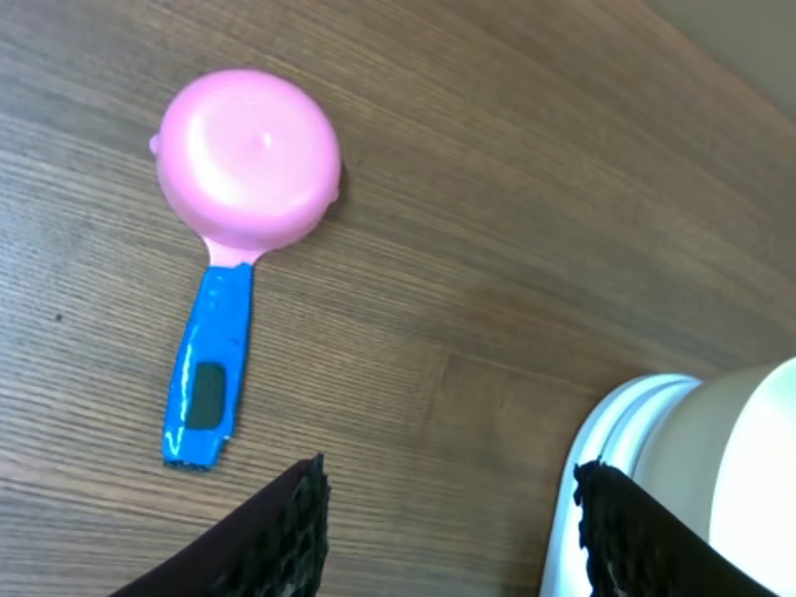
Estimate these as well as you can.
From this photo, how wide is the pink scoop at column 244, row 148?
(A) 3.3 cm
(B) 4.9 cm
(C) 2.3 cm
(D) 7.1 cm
(D)
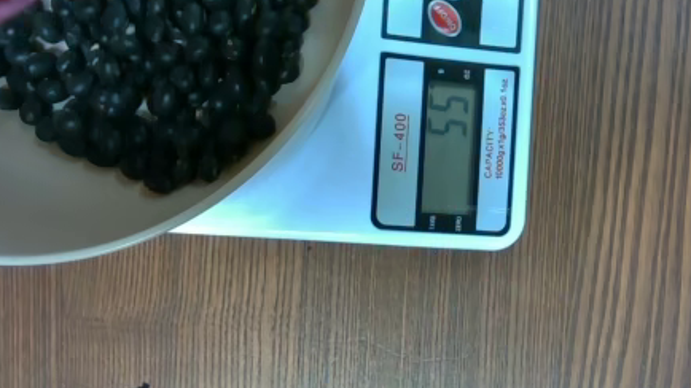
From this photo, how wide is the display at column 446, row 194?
1.9 cm.
